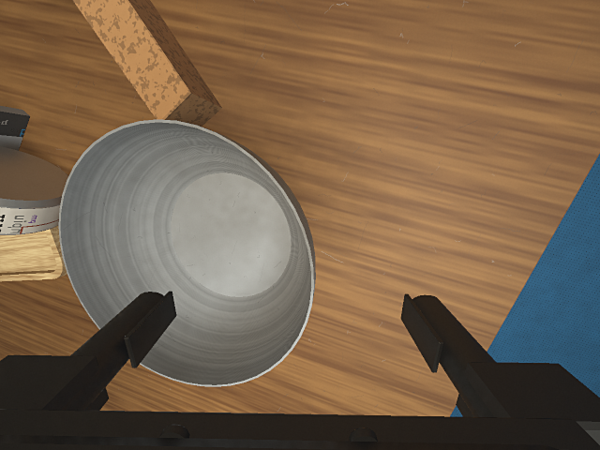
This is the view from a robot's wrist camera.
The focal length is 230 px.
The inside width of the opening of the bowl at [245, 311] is 16.5cm.
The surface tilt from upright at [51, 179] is 0°.
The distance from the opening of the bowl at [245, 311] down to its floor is 6.6cm.
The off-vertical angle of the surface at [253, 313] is 35°.
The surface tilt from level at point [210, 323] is 61°.
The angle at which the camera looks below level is 72°.
